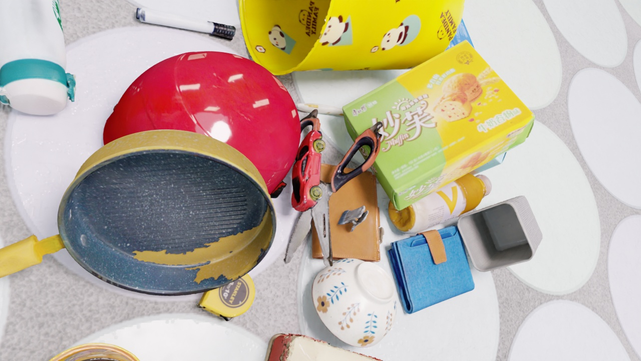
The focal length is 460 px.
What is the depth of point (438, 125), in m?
0.605
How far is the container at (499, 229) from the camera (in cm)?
71.7
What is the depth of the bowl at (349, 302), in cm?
57.0
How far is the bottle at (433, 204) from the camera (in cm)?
70.8
